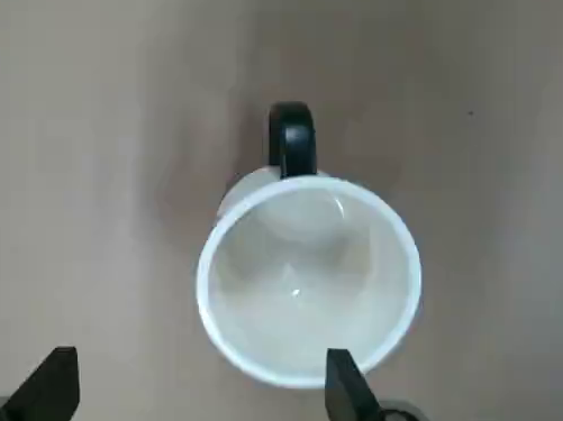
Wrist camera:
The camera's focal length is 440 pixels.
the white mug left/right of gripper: Right.
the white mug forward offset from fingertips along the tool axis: 10 cm.
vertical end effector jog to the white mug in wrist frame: Up 1 cm.
